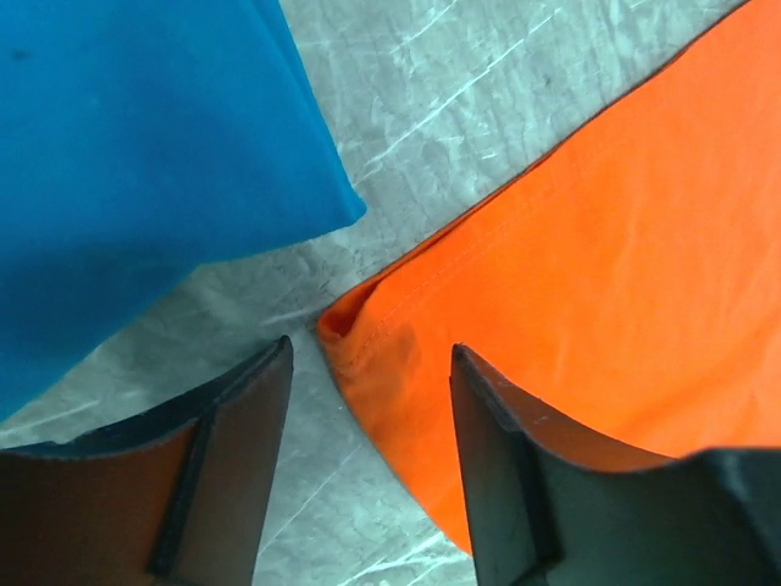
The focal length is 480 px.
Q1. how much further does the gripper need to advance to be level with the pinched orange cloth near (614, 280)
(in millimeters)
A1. For the fingertips to be even with the pinched orange cloth near (614, 280), the arm must advance 71 millimeters.

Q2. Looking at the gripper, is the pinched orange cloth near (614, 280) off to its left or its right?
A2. With respect to the fingers, the pinched orange cloth near (614, 280) is located on the right.

